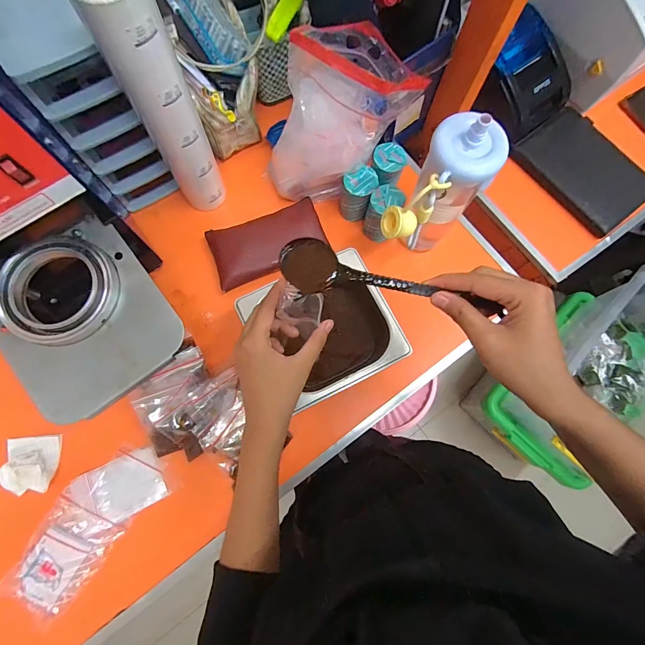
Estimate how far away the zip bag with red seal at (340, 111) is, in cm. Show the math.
Edges: (331, 26), (331, 195)
True span ≈ 23.4 cm
Apparent span = 195 − 26 = 169 px
Focal length ≈ 350 px
Depth = focal length × true span / apparent span = 350 × 23.4 / 169 = 48.5 cm
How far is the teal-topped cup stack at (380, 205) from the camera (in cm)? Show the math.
Edges: (395, 185), (367, 237)
True span ≈ 9.2 cm
Apparent span = √((395 − 367)² + (237 − 185)²) = 59 px
Depth = focal length × true span / apparent span = 350 × 9.2 / 59 = 54.6 cm
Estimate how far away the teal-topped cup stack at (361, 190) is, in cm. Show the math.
Edges: (369, 166), (345, 219)
True span ≈ 9.0 cm
Apparent span = √((369 − 345)² + (219 − 166)²) = 58 px
Depth = focal length × true span / apparent span = 350 × 9.0 / 58 = 54.3 cm
